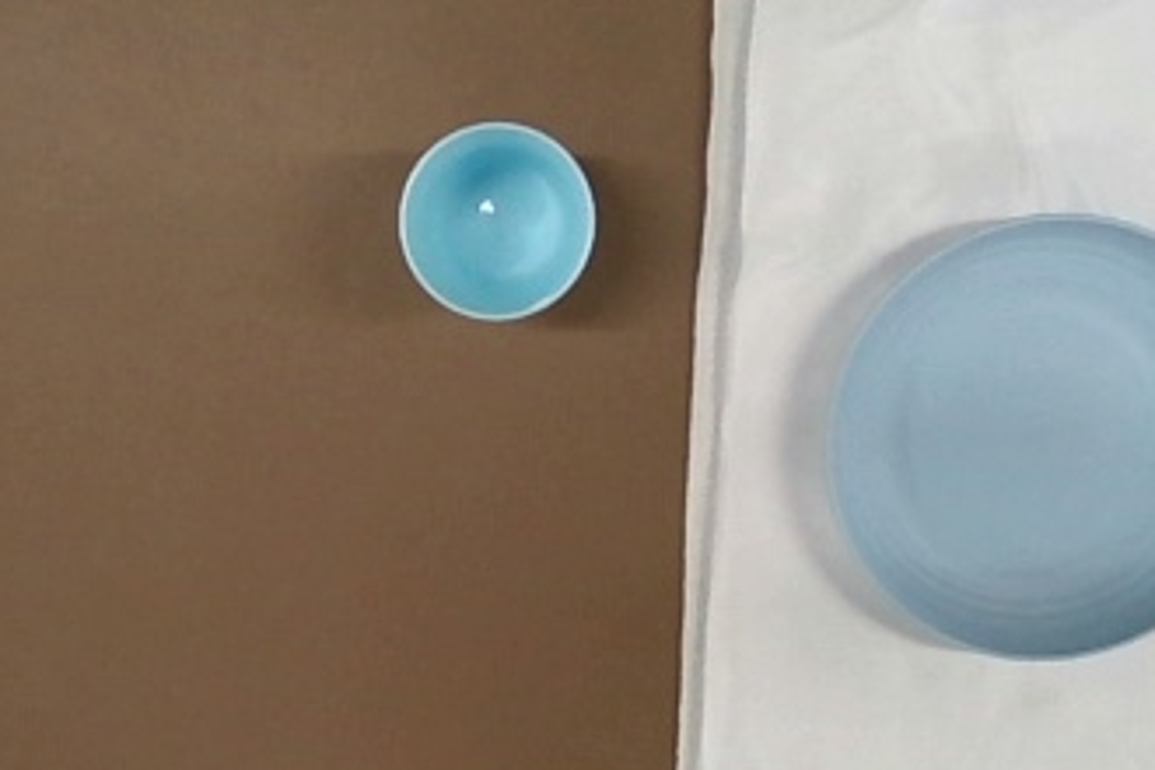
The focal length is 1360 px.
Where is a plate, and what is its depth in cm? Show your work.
Position in the image: (1055, 407)
Endpoints: (1053, 218), (1053, 656)
Size in pixels = 656 - 218 = 438 px
True size: about 19.7 cm
Depth = focal length * true size / size in pixels = 1360 * 19.7 / 438 = 61.2 cm
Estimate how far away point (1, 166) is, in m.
0.608
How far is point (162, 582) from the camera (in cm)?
63.1
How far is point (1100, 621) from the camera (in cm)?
61.5
